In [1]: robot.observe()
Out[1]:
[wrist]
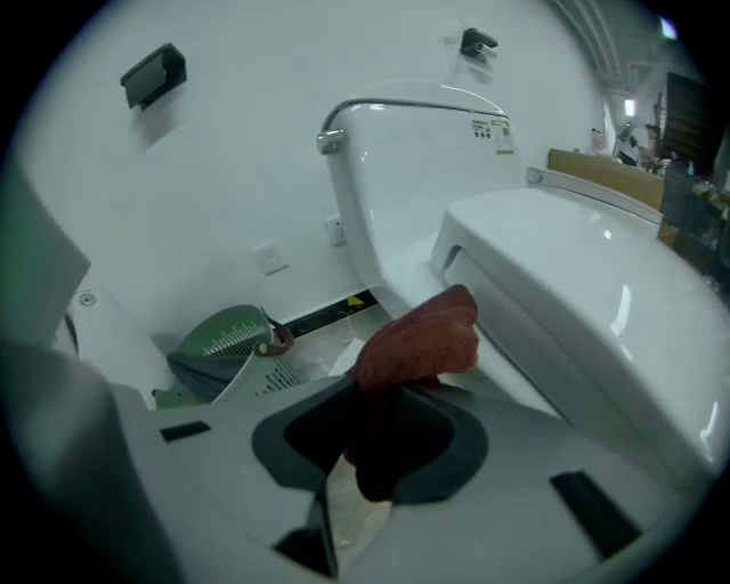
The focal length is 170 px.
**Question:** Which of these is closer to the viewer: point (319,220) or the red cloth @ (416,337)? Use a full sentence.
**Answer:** The nearer to the camera, of point (319,220) and the red cloth @ (416,337), is the red cloth @ (416,337).

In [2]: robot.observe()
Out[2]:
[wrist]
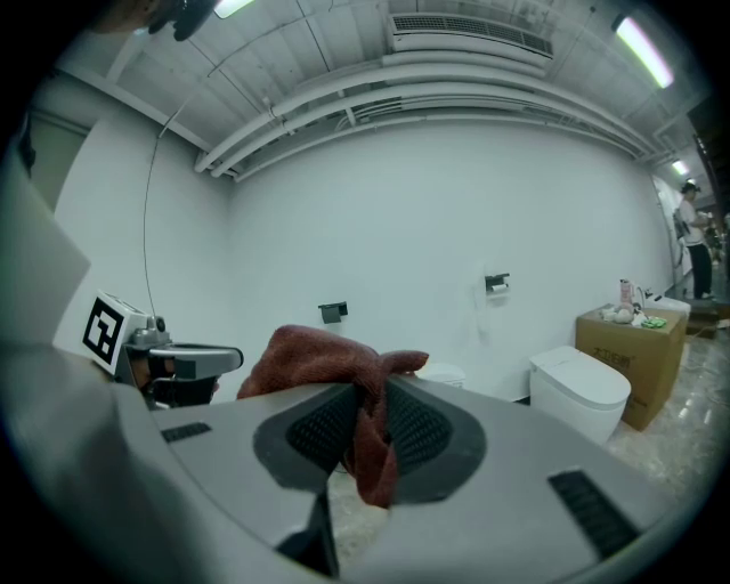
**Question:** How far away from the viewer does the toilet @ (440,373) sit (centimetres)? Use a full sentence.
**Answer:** Relative to the camera, the toilet @ (440,373) sits at a depth of 82.8 cm.

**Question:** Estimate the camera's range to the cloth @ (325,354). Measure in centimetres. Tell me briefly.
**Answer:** The cloth @ (325,354) lies at roughly 9.5 cm from the camera.

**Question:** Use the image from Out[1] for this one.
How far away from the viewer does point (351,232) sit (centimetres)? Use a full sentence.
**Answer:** The estimated depth of point (351,232) from the camera is 29.4 cm.

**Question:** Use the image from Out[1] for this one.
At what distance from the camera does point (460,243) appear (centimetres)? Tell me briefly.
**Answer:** Along the camera's viewing axis, point (460,243) is 12.7 cm out.

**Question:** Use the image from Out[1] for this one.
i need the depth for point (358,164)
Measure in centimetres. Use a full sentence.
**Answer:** By my estimate, point (358,164) is 18.6 cm from the camera.

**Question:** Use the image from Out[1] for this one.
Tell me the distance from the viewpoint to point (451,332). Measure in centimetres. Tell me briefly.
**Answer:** Along the camera's viewing axis, point (451,332) is 8.7 cm out.

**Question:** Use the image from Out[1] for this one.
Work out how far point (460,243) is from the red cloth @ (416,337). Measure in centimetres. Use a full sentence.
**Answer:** distance from point (460,243) to the red cloth @ (416,337) is roughly 8.6 cm

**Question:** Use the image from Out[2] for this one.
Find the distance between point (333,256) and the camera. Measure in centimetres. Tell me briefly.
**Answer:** Measured from the camera, point (333,256) is 125.1 cm away.

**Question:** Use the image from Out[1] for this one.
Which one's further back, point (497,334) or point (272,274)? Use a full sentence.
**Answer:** Given point (497,334) and point (272,274), the farther one from the lens is point (272,274).

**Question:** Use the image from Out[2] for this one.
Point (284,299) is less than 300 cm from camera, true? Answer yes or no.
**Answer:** yes

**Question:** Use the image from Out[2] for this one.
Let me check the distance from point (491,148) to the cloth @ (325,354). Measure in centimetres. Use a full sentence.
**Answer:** The distance of point (491,148) from the cloth @ (325,354) is about 185.2 cm.

